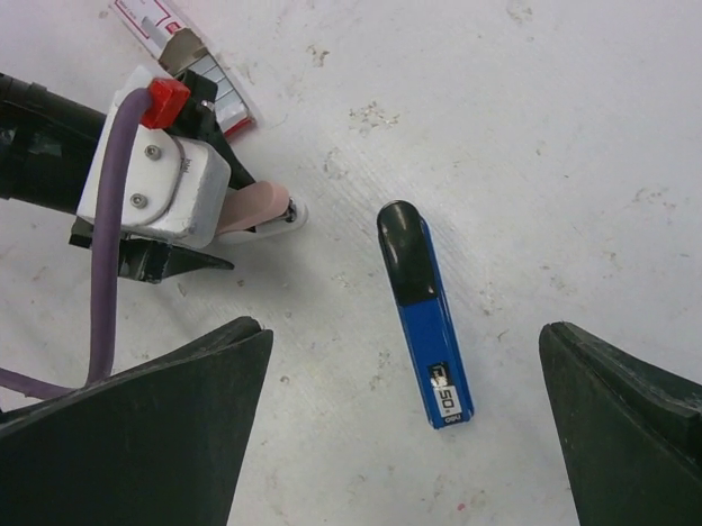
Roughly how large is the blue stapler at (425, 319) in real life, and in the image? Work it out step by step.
Physical span ~ 14.3 cm
Edges: (394, 201), (454, 423)
Apparent span = sqrt((454 - 394)**2 + (423 - 201)**2) = 230 px
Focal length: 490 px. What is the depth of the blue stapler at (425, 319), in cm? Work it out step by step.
Distance from the camera = focal length * physical span / apparent span = 490 * 14.3 / 230 = 30.5 cm
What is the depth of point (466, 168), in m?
0.364
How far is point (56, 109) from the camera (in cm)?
23.0
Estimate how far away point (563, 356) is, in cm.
12.5
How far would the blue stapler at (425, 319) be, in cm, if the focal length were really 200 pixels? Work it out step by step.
Distance from the camera = focal length * physical span / apparent span = 200 * 14.3 / 230 = 12.4 cm
